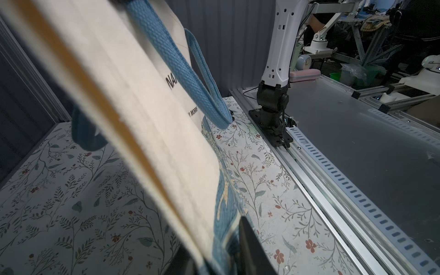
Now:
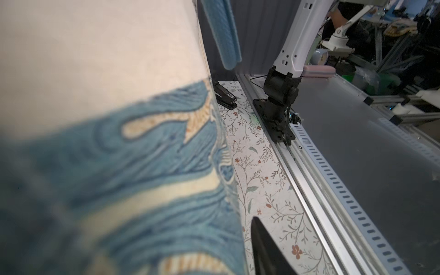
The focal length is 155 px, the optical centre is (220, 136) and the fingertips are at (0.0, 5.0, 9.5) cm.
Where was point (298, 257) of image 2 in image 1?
[313, 251]
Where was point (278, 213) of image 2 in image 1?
[287, 212]
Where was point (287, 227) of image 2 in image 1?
[298, 224]
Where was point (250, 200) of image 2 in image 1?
[260, 204]
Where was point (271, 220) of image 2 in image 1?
[282, 220]
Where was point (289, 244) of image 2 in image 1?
[302, 239]
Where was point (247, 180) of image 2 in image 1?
[254, 186]
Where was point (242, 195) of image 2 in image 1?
[251, 201]
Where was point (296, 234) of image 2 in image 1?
[308, 229]
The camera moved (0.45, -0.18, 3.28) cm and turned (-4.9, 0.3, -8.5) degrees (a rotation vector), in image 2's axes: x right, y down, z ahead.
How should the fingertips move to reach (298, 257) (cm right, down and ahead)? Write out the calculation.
Same point in image 1: (313, 251)
Lens distortion: small
Without the rotation = (313, 251) rotated by (4.9, -0.3, 8.5) degrees = (290, 243)
Disparity in y = 243 - 257 = -14 px
Pixels from centre = 243 - 136 = 107 px
Depth = (focal length * move down - pixels from centre * move ahead) / disparity = (155 * (-0.18) - 107 * 3.28) / (-14) = (-27.9 - 350.96) / (-14) = -378.86 / (-14) = 27.1 cm
Right of the camera ≈ 13.8 cm
Down from the camera ≈ 19.9 cm
Offset = (right, down, depth) - fingertips = (13.8, 19.9, 27.1) - (0.0, 5.0, 9.5) = (13.8, 14.9, 17.6) cm
Would the fingertips close on that exact spot? no
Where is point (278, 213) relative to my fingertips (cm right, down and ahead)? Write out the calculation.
Same point in image 1: (287, 212)
Lens distortion: small
Without the rotation = (287, 212) rotated by (4.9, -0.3, 8.5) degrees = (273, 205)
Disparity in y = 205 - 213 = -8 px, too small to triangulate
Estimated depth ≈ 30.9 cm
Right of the camera ≈ 11.6 cm
Down from the camera ≈ 14.3 cm
Offset = (right, down, depth) - fingertips = (11.6, 14.3, 30.9) - (0.0, 5.0, 9.5) = (11.6, 9.3, 21.4) cm
Would the fingertips close on that exact spot? no
